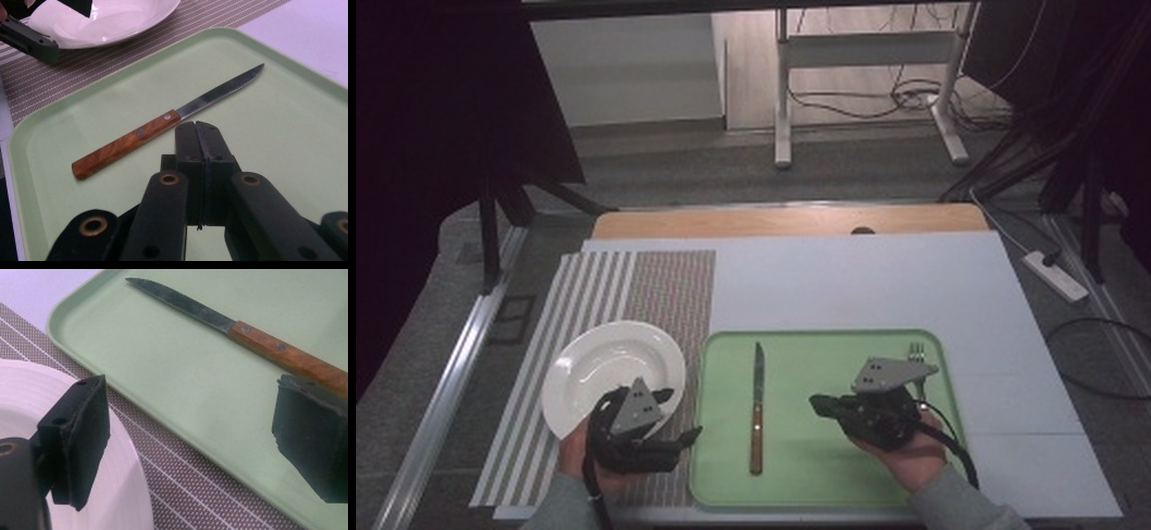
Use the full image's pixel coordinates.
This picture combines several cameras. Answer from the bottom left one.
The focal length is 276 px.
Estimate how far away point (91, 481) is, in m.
0.091
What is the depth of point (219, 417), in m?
0.170
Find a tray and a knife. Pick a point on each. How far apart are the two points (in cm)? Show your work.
Tray: pixel (190, 382), depth ≈ 18.4 cm
Knife: pixel (261, 335), depth ≈ 18.5 cm
Gap across the image ≈ 5.8 cm
Depth gap = 18.5 − 18.4 = 0.1 cm
Total distance = √(gap across the image² + depth gap²) = √(5.8² + 0.1²) = 5.8 cm
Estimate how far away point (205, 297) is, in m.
0.219
